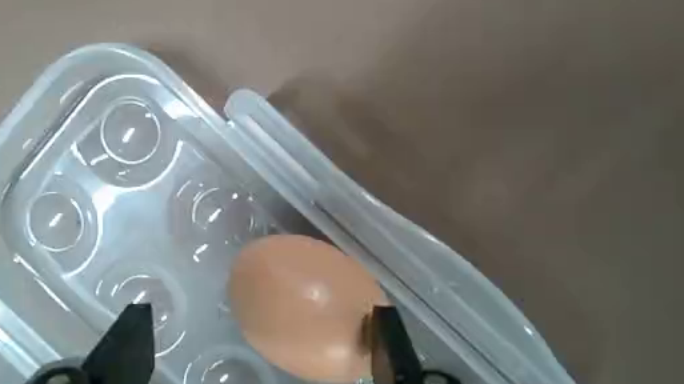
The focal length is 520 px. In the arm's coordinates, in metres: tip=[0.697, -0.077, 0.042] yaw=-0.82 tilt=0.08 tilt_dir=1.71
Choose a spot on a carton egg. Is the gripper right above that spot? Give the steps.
Carton egg: pixel (303, 308)
Where the gripper would land: (267, 314)
Error right in the image ≈ 0.011 m
Error up in the image ≈ 0.002 m
Image right, in the arm's axes = (cos(yaw), sin(yaw)) = (cos(-0.82), sin(-0.82)) = (0.682, -0.731)
Image up, in the arm's axes = (-sin(yaw), cos(yaw)) = (0.731, 0.682)
Move = error right × image right + error up × image up = 0.011 × (0.682, -0.731) + 0.002 × (0.731, 0.682) = (0.009, -0.007) m
New position = tip + move = (0.697, -0.077) + (0.009, -0.007) = (0.706, -0.084) m
Distance to move = √(0.009² + (-0.007)²) = 0.011 m
Lined up (within 0.02 m)? 0.011 < 0.02, so yes
